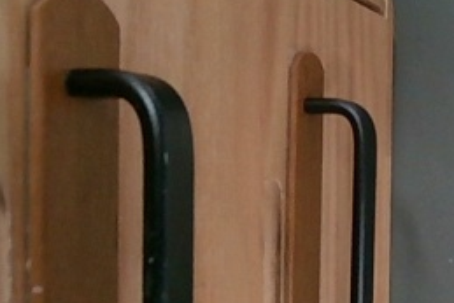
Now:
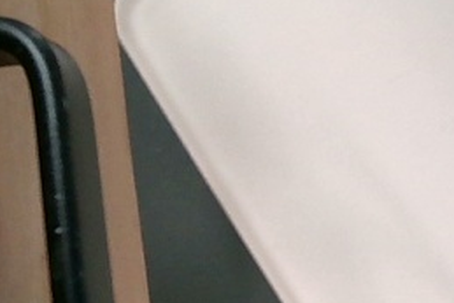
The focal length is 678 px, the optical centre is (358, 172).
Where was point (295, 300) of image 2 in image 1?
out of view
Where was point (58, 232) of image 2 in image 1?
moved
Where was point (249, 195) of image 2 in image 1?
out of view
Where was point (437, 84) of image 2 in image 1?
out of view
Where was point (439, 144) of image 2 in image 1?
out of view
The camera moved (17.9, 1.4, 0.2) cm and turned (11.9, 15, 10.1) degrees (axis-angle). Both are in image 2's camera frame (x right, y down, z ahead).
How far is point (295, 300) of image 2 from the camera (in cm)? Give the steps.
In image 1: out of view, so can't triangulate
Depth ≈ 38.2 cm
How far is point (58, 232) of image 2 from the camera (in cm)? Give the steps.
In image 1: it moved, so can't triangulate
Depth ≈ 12.7 cm
